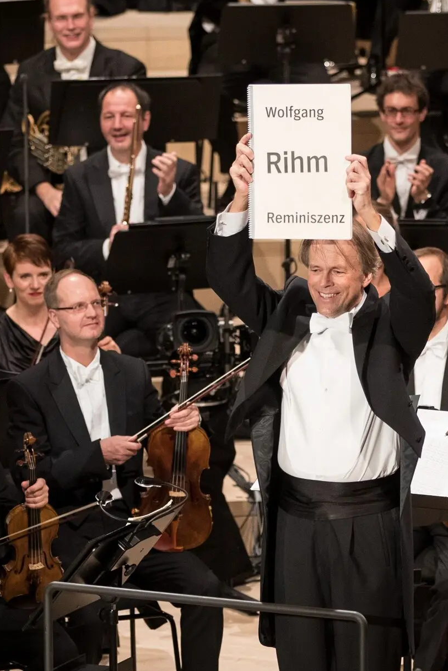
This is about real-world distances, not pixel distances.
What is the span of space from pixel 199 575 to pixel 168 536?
191mm

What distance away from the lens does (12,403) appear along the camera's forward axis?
442 inches

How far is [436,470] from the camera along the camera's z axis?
34.0 ft

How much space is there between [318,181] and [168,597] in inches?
37.8

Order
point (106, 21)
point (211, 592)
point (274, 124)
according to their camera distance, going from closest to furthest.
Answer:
point (274, 124), point (211, 592), point (106, 21)

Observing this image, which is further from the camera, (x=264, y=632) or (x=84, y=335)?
(x=84, y=335)

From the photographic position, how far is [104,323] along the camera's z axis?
14.1 meters

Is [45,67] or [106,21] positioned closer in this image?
[45,67]

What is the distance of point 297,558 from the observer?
8.15 meters

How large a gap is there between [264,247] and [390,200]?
206cm

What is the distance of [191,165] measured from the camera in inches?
603

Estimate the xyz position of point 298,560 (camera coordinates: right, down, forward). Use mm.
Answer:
(171, 517, 8139)

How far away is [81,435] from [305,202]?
11.9 feet

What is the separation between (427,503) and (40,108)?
6739mm

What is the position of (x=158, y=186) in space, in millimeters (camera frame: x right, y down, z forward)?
(-276, -628, 14965)

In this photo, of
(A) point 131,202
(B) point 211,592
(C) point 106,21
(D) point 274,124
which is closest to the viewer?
(D) point 274,124

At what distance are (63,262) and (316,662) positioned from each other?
6737 millimetres

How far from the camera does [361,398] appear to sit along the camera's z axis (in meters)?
7.97

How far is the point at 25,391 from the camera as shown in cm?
1118

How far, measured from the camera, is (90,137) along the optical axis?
603 inches

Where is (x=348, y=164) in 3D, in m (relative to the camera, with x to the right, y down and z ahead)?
(0.27, -0.37, 7.66)

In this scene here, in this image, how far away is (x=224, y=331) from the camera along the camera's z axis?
13.8 metres

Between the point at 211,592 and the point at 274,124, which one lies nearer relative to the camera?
the point at 274,124
